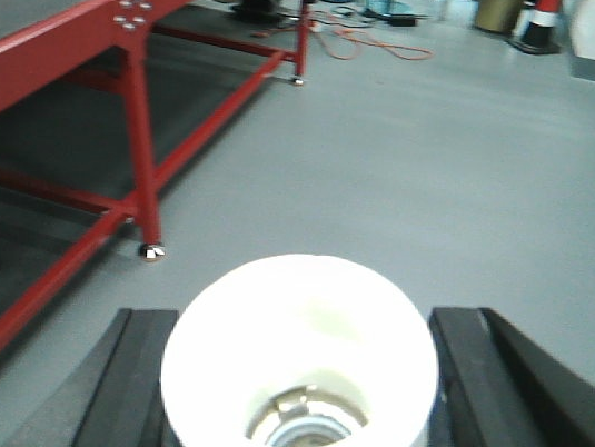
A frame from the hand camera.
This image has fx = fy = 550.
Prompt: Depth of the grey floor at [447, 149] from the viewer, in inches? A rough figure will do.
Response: 90 in.

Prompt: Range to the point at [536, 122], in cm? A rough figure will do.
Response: 253 cm.

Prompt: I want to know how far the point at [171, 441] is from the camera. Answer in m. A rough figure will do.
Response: 0.10 m.

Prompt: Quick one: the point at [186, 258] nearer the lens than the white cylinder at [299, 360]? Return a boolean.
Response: False

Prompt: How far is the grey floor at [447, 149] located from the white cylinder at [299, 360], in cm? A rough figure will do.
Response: 229 cm.

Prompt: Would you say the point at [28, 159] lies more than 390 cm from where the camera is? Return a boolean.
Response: False

